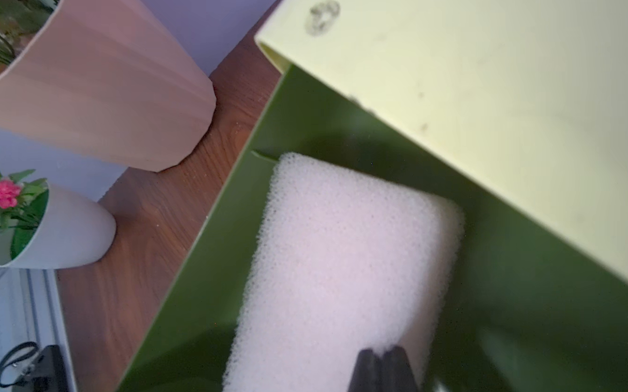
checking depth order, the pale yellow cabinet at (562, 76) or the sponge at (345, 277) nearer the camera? pale yellow cabinet
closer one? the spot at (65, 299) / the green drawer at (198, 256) green drawer at (198, 256)
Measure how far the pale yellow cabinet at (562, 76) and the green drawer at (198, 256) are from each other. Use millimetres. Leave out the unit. 130
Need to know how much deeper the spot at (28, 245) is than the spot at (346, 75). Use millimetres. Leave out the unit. 338
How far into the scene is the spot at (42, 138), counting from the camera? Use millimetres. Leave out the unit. 357
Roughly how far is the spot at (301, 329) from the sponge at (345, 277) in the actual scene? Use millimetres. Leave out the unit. 25
